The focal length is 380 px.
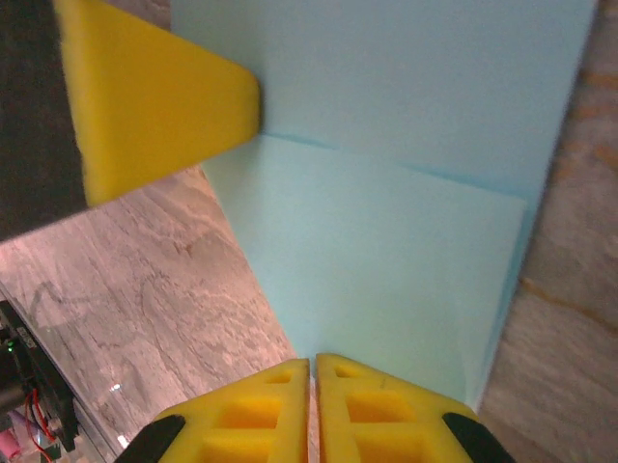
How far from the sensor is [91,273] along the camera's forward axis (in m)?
0.201

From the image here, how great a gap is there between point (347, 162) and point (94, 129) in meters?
0.046

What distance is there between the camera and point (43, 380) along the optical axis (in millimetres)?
330

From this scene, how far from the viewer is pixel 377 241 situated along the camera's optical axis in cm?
7.5

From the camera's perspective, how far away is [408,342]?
0.075 meters

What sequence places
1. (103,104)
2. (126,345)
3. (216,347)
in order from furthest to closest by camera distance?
(126,345) > (216,347) > (103,104)

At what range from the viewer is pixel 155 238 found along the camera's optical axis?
14.1cm

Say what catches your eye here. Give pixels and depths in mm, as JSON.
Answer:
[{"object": "sheet", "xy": [406, 260], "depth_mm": 72}]

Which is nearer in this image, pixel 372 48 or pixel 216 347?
pixel 372 48

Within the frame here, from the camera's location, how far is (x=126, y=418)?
0.219 metres

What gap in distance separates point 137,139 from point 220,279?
5.9 cm

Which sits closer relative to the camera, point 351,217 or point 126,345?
point 351,217

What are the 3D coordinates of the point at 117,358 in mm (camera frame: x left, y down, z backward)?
(106, 69, -205)

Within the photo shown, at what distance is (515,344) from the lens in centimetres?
6.2

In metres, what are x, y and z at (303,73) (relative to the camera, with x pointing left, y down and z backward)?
(0.001, -0.033, -0.078)

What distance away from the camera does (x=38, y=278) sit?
290 mm

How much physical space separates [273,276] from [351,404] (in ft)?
0.130

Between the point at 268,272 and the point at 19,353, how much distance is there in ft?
1.255
